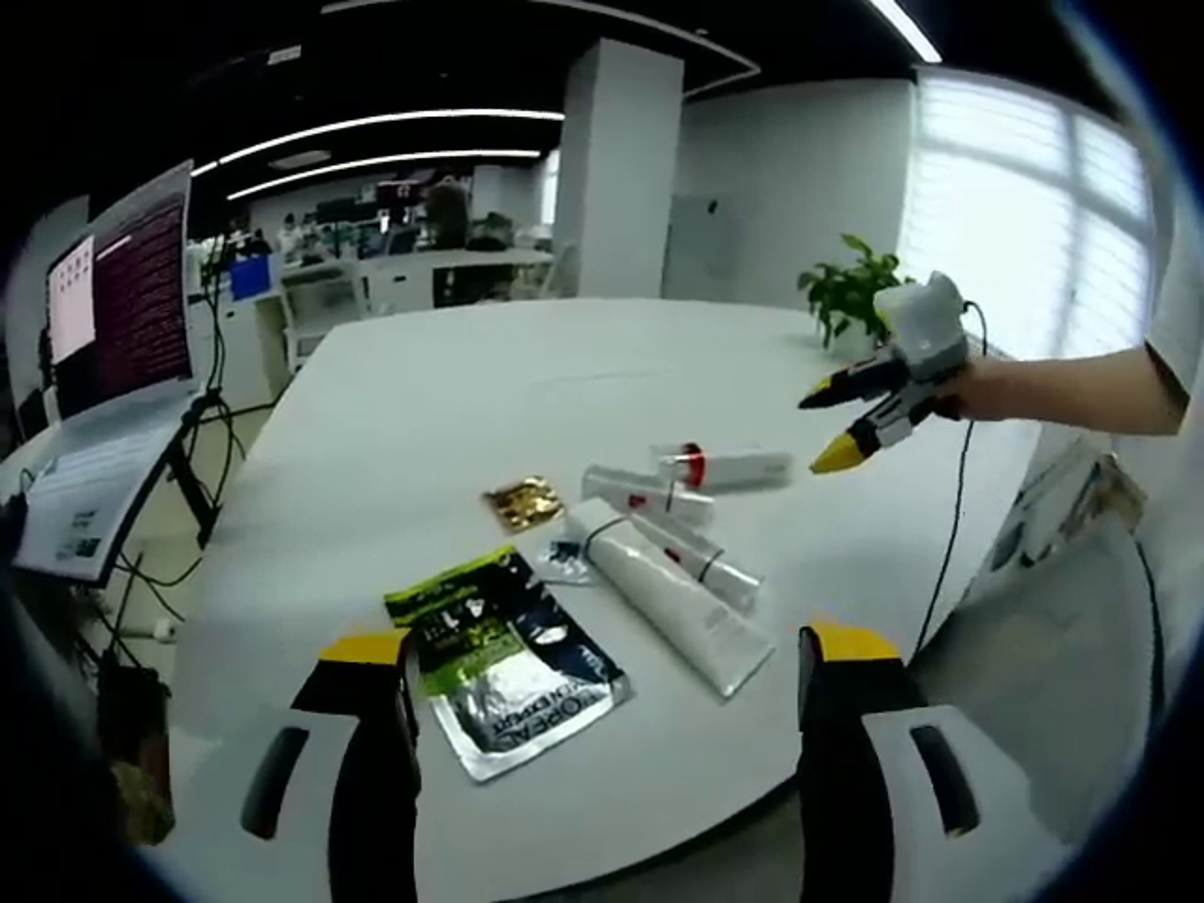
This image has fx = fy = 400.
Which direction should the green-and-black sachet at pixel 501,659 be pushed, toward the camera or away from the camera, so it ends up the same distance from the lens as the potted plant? away from the camera
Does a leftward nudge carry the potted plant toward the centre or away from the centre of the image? toward the centre
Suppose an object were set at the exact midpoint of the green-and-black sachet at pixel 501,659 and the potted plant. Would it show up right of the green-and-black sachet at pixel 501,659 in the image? yes
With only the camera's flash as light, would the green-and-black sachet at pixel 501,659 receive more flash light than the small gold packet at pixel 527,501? yes
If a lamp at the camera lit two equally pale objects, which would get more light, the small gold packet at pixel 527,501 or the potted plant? the small gold packet
